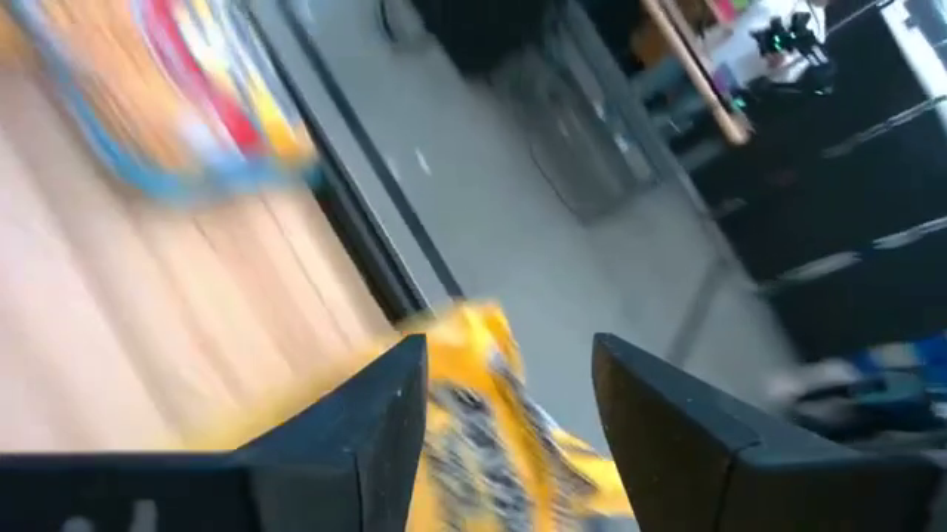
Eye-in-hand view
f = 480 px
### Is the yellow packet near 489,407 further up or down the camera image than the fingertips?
Down.

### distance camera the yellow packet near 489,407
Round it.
Approximately 20 cm.

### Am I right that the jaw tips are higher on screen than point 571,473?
Yes.

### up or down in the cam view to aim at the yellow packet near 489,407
Down.

